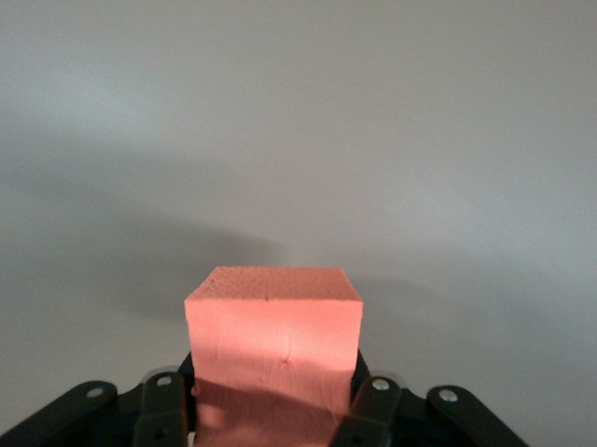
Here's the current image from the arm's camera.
depth reading for the orange block located at (273, 340) - 4.6 inches
pixel (187, 146) depth value - 9.4 inches
farthest of pixel (548, 63) and pixel (270, 328) - pixel (548, 63)
camera range to pixel (29, 304) - 9.7 inches
estimated depth of pixel (492, 39) - 9.1 inches
